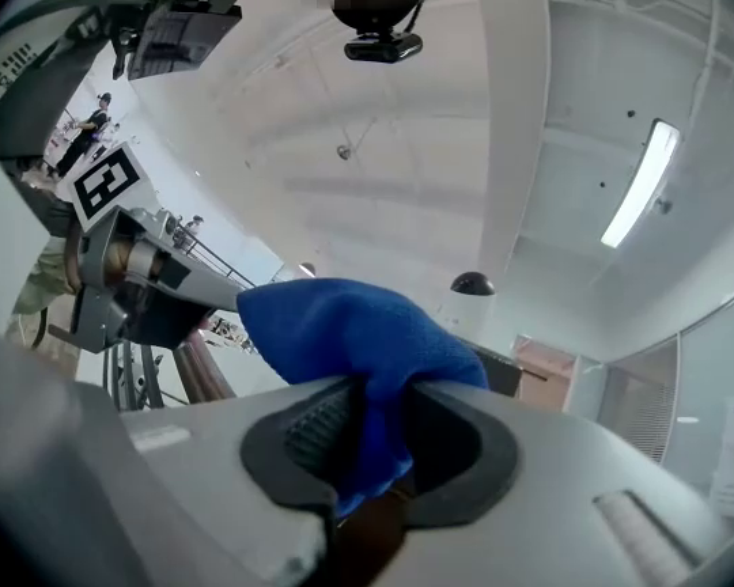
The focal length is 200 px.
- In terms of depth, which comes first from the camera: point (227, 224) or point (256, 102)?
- point (256, 102)
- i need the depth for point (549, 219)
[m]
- 2.02 m
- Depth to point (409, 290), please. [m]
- 5.35 m
